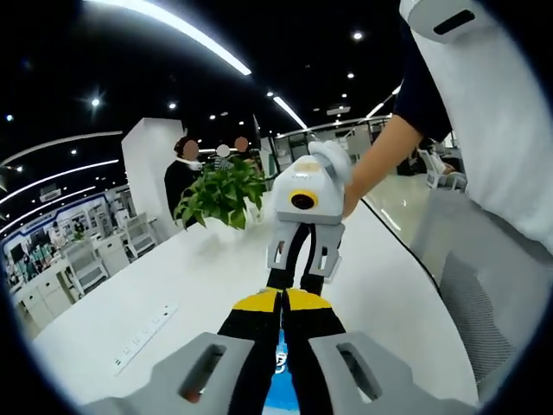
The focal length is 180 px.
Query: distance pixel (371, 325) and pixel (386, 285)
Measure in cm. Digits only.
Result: 10.3
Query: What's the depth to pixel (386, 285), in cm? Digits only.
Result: 29.1
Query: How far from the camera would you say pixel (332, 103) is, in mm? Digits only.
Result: 4864
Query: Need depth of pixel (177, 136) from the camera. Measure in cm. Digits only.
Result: 311.7
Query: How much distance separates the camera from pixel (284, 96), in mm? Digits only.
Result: 4021
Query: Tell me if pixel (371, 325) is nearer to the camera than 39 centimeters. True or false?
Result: true
